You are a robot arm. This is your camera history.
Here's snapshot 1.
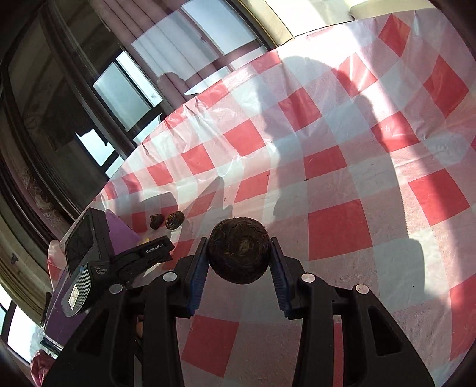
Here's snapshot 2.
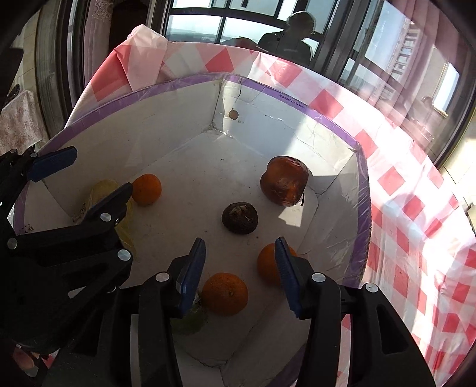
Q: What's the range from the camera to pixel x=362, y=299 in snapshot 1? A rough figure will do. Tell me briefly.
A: Close to 6 cm.
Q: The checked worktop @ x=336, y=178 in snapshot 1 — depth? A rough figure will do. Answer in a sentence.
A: It's about 19 cm away.
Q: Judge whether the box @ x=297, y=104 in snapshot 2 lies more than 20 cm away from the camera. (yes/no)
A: Yes.
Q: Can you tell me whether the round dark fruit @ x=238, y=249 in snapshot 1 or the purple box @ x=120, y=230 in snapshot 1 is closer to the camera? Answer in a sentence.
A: The round dark fruit sits closer.
